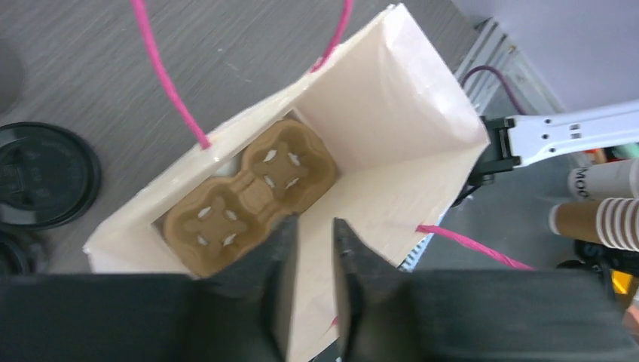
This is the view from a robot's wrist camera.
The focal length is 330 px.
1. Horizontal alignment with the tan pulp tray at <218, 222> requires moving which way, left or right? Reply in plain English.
In this image, the tan pulp tray at <218, 222> sits on the gripper's left.
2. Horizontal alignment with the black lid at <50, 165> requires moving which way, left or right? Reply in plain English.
In this image, the black lid at <50, 165> sits on the gripper's left.
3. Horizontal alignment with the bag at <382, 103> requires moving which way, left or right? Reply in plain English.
In this image, the bag sits on the gripper's right.
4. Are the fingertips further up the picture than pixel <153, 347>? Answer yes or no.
Yes.
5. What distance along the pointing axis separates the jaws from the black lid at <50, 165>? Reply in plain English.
For the fingertips to be even with the black lid at <50, 165>, the arm must advance 9.7 centimetres.
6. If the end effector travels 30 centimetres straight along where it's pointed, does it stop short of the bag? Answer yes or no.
No.
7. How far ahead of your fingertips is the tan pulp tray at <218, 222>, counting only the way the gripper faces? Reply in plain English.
Along where the gripper points, the separation between its tips and the tan pulp tray at <218, 222> is 14.1 centimetres.
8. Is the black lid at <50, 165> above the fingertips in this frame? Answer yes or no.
Yes.
